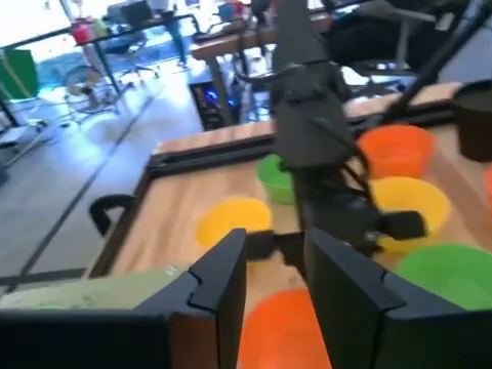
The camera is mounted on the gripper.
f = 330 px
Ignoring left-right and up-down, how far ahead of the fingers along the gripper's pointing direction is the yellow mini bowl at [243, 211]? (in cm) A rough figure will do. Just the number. 40
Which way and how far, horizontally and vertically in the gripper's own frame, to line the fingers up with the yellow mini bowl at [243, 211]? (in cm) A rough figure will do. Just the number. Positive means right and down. (-2, 16)
